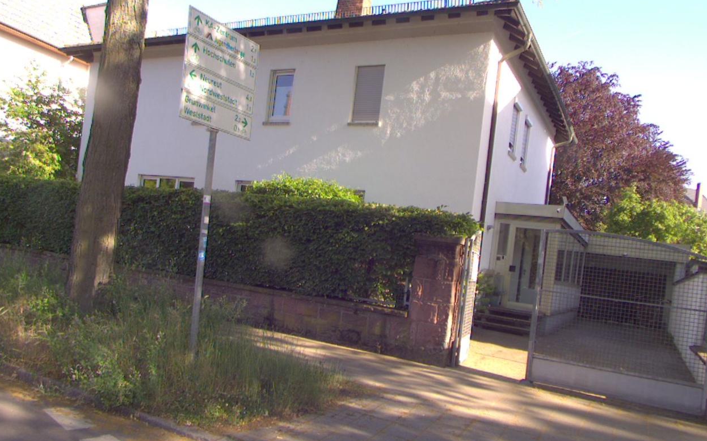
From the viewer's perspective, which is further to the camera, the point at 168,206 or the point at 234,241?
the point at 168,206

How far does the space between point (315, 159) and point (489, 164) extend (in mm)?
4504

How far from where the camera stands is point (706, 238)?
25137 millimetres

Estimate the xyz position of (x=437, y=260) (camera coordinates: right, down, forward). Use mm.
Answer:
(1187, 551, 7887)

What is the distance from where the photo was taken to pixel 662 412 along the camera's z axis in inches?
266

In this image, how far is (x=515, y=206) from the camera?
14559mm

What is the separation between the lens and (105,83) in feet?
21.2

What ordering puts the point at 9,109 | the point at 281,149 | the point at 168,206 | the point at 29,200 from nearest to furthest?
1. the point at 168,206
2. the point at 29,200
3. the point at 281,149
4. the point at 9,109

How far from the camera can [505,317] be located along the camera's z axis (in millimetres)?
14298

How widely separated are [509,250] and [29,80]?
21.5 metres

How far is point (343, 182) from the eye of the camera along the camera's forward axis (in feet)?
47.7

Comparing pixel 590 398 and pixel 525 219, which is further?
pixel 525 219

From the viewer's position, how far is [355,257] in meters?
8.44

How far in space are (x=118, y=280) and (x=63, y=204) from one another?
6159 millimetres

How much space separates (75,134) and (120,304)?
18142 mm

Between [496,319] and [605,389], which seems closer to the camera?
[605,389]

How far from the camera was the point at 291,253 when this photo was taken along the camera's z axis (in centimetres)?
905

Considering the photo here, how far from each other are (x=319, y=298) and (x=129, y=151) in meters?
3.63

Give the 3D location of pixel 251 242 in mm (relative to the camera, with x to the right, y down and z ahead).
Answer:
(-1709, 355, 9381)

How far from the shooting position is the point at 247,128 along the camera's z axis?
19.7 feet

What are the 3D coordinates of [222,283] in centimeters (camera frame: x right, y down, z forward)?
(-227, 106, 962)

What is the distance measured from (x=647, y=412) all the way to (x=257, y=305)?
19.1 feet

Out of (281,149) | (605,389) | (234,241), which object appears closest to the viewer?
(605,389)
